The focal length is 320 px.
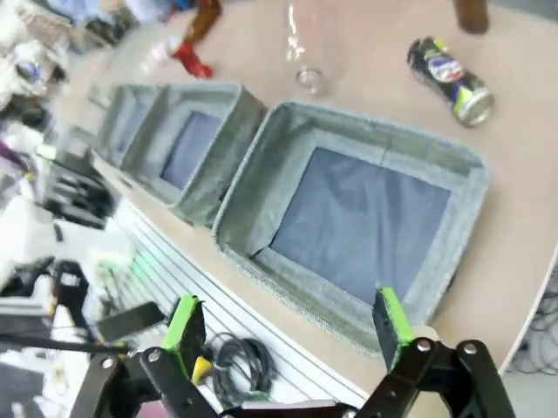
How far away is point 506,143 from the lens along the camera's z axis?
30.9 cm

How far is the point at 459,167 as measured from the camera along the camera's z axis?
0.301m

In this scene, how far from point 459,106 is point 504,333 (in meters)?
0.264

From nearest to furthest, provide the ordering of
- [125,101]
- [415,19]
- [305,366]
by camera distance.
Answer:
[415,19] → [305,366] → [125,101]

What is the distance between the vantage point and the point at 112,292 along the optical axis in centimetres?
91.0

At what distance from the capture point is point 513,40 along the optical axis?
1.054 ft

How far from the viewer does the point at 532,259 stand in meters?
0.263

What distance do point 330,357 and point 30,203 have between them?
0.889 metres

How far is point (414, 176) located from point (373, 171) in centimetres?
5.5

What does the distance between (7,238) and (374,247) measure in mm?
904

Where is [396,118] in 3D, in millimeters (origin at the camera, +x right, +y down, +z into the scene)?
(160, -133, 403)

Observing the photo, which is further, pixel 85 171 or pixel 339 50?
pixel 85 171

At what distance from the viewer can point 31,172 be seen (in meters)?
2.040

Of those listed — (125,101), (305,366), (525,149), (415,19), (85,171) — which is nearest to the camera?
(525,149)

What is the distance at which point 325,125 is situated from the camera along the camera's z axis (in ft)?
1.364

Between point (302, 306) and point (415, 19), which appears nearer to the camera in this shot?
point (302, 306)

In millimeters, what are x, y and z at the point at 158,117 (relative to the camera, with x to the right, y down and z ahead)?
(-266, -213, 635)

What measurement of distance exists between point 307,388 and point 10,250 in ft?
2.729

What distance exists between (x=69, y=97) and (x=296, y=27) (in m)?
2.342

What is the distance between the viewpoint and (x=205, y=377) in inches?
24.76

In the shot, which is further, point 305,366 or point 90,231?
point 90,231

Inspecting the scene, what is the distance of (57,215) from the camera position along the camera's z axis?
204.9 centimetres

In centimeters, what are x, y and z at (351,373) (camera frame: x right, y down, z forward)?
(8.8, 19.4, 34.9)
